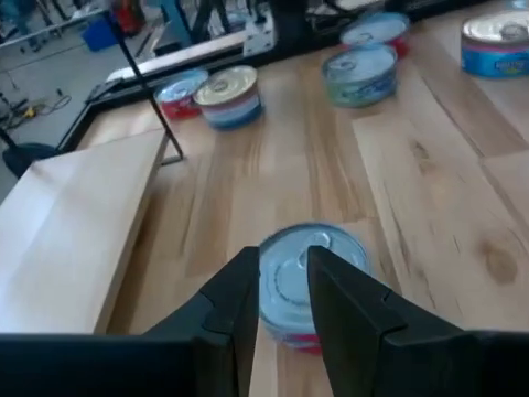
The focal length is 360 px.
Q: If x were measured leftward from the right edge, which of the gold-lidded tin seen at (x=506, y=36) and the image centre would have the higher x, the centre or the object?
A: the centre
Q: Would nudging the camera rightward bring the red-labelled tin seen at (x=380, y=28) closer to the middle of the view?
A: yes
